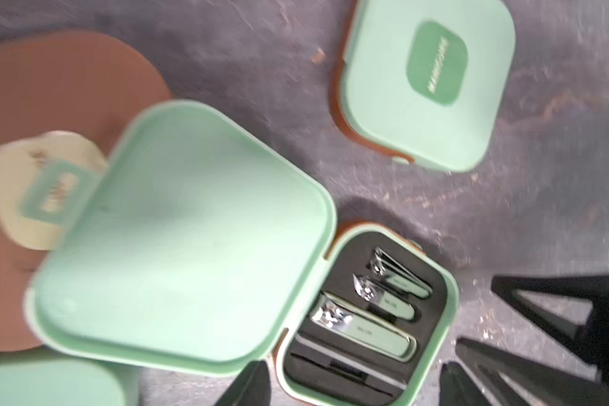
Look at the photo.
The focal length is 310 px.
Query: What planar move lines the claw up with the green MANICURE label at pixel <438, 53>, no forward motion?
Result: Right: 5.2 centimeters / up: 7.9 centimeters.
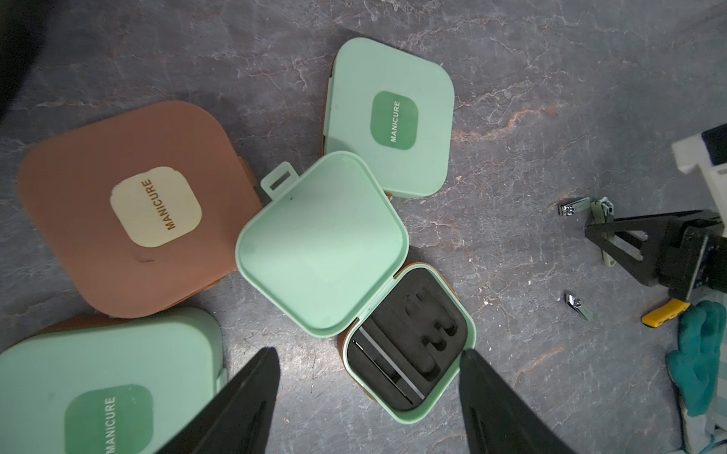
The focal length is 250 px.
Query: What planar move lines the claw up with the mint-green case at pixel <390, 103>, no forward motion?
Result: Right: 1.9 centimeters / up: 7.6 centimeters.
